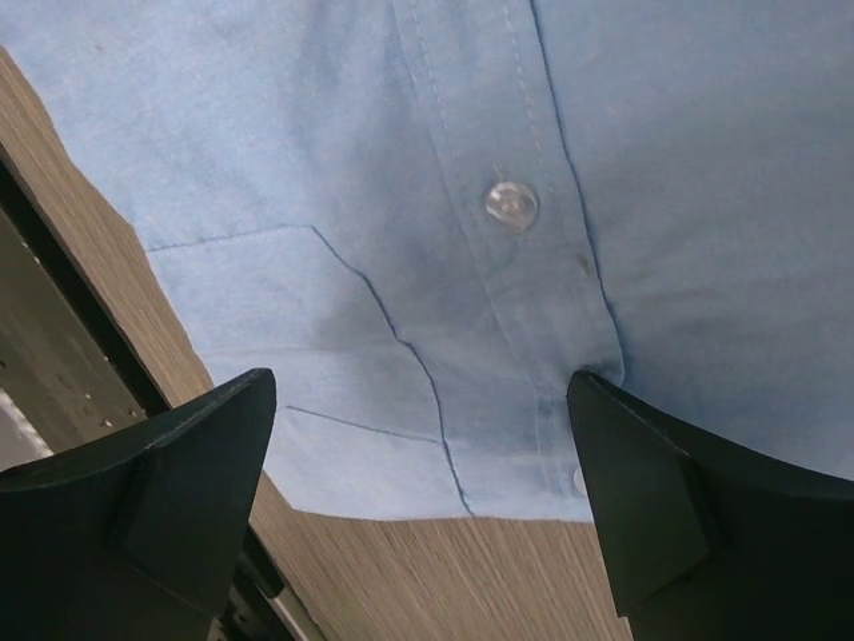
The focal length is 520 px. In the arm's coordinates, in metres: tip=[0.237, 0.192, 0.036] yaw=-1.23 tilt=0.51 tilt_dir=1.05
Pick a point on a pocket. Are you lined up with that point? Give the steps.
Pocket: at (268, 299)
Spot straight below the gripper: (430, 366)
Offset right in the picture: about -0.055 m
Offset up in the picture: about 0.012 m
Picture right, in the arm's axes = (cos(yaw), sin(yaw)) = (cos(-1.23), sin(-1.23)) = (0.334, -0.942)
Picture up, in the arm's axes = (-sin(yaw), cos(yaw)) = (0.942, 0.334)
Move = offset right * picture right + offset up * picture up = -0.055 * (0.334, -0.942) + 0.012 * (0.942, 0.334) = (-0.007, 0.056) m
Goal = tip + move = (0.237, 0.192) + (-0.007, 0.056) = (0.230, 0.248) m
Length of the move = sqrt((-0.007)^2 + 0.056^2) = 0.056 m
Lined up (within 0.02 m)? 0.056 >= 0.02, so no
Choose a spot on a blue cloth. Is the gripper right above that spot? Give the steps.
Blue cloth: at (300, 154)
Spot straight below the gripper: (430, 366)
Offset right in the picture: about -0.036 m
Offset up in the picture: about 0.060 m
Picture right, in the arm's axes = (cos(yaw), sin(yaw)) = (cos(-1.23), sin(-1.23)) = (0.334, -0.942)
Picture up, in the arm's axes = (-sin(yaw), cos(yaw)) = (0.942, 0.334)
Move = offset right * picture right + offset up * picture up = -0.036 * (0.334, -0.942) + 0.060 * (0.942, 0.334) = (0.044, 0.054) m
Goal = tip + move = (0.237, 0.192) + (0.044, 0.054) = (0.281, 0.246) m
Length of the move = sqrt(0.044^2 + 0.054^2) = 0.070 m
Lined up (within 0.02 m)? 0.070 >= 0.02, so no
